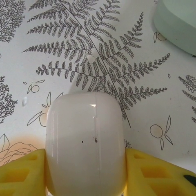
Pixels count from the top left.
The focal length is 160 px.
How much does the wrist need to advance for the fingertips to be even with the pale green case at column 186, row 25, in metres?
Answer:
The pale green case at column 186, row 25 is 0.039 m ahead.
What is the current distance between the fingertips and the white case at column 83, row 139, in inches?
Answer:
0.7 in away.
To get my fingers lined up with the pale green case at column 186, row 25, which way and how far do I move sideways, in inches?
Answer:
It comes to 2.5 in right.
